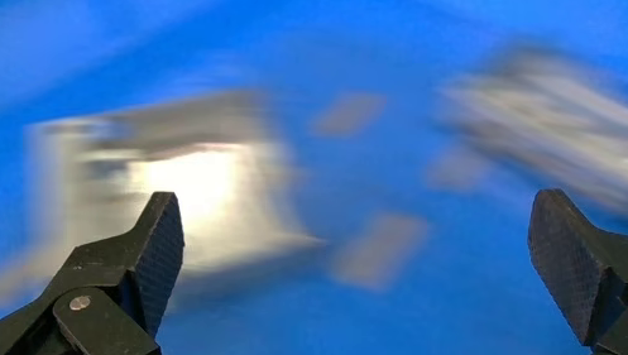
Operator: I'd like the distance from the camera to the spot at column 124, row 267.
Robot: 12.1 centimetres.
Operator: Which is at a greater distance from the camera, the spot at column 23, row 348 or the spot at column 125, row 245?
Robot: The spot at column 125, row 245.
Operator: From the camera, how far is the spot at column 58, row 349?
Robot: 10.3 centimetres.
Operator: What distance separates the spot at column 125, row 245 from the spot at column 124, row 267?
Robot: 0.9 centimetres.
